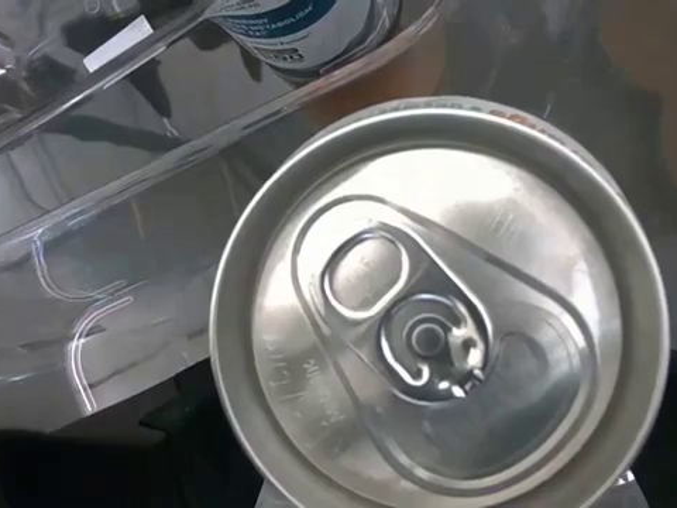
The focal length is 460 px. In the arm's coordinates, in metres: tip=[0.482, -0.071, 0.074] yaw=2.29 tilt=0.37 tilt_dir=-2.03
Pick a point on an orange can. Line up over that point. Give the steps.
Orange can: at (433, 305)
Spot straight below the gripper: (445, 333)
Error right in the image: about 0.001 m
Error up in the image: about 0.013 m
Image right, in the arm's axes = (cos(yaw), sin(yaw)) = (cos(2.29), sin(2.29)) = (-0.659, 0.752)
Image up, in the arm's axes = (-sin(yaw), cos(yaw)) = (-0.752, -0.659)
Move = error right * image right + error up * image up = 0.001 * (-0.659, 0.752) + 0.013 * (-0.752, -0.659) = (-0.010, -0.008) m
New position = tip + move = (0.482, -0.071) + (-0.010, -0.008) = (0.472, -0.079) m
Distance to move = sqrt((-0.010)^2 + (-0.008)^2) = 0.013 m
Lined up already (within 0.02 m)? 0.013 < 0.02, so yes
